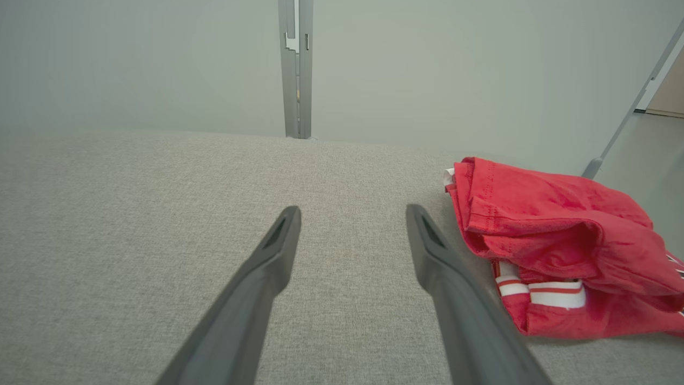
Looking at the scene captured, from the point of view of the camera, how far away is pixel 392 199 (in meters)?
0.309

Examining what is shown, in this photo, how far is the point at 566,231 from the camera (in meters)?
0.181

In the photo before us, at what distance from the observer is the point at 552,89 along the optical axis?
28.09 inches

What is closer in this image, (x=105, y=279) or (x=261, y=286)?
(x=261, y=286)

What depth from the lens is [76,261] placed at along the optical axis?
209 millimetres

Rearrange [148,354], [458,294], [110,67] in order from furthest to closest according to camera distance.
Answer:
[110,67] > [148,354] > [458,294]

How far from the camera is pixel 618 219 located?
0.576 feet

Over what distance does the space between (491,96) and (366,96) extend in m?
0.347

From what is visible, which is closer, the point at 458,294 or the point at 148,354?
the point at 458,294

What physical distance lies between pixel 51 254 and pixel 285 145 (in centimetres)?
29.4

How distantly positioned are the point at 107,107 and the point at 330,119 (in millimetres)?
609

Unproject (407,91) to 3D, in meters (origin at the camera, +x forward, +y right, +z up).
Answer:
(0.714, 0.178, 0.272)

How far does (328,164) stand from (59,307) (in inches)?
11.43

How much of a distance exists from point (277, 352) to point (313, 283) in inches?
2.13

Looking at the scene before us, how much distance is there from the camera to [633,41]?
642mm

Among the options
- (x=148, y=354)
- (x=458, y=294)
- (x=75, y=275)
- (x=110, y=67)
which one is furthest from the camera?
(x=110, y=67)

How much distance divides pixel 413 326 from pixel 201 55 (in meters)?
0.741

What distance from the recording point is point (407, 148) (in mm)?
463

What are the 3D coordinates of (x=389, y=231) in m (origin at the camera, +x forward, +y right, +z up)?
(0.264, 0.047, -0.039)

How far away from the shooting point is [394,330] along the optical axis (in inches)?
7.37

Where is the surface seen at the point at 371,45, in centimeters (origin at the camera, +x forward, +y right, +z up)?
(65.3, 7.4, 36.3)

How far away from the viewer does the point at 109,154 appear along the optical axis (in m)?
0.356

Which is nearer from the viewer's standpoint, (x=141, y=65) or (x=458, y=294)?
(x=458, y=294)
